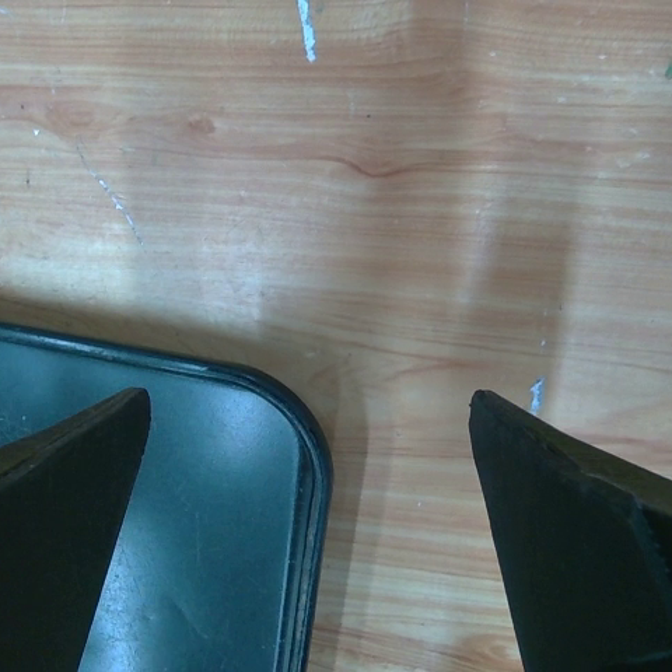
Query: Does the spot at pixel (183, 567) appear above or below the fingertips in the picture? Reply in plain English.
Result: In the picture, the spot at pixel (183, 567) is below the fingertips.
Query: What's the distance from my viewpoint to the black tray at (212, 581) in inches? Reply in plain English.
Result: The black tray at (212, 581) is at a depth of 8.8 inches.
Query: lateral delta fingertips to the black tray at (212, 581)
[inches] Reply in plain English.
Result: The sideways correction needed to align the end effector with the black tray at (212, 581) is 1.7 inches to the left.
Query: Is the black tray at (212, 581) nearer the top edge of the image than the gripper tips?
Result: No.
